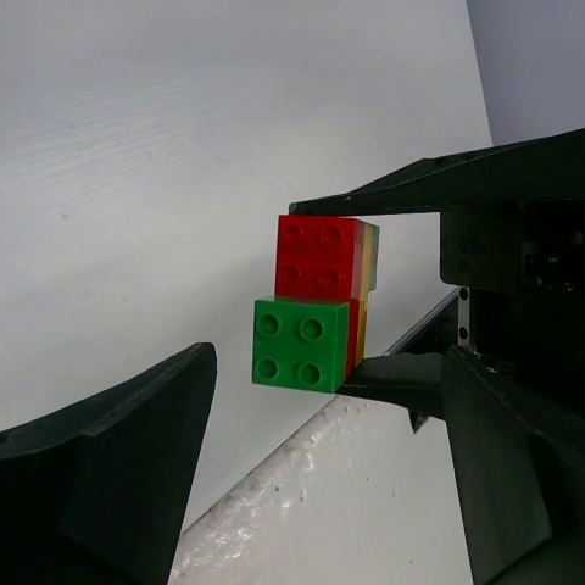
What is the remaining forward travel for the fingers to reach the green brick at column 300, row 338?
14 mm
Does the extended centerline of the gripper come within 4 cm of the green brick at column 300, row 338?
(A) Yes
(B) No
A
